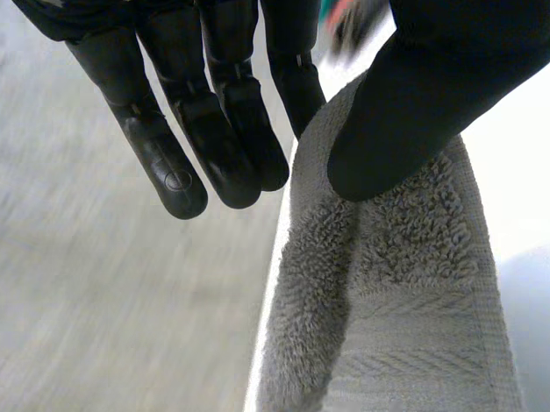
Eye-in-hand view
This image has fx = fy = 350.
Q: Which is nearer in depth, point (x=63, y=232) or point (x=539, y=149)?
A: point (x=539, y=149)
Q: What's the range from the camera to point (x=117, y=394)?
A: 45.3cm
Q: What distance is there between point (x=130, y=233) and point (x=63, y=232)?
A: 9.5cm
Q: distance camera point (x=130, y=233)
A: 56.7cm
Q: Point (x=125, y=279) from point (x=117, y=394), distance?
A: 15.8cm
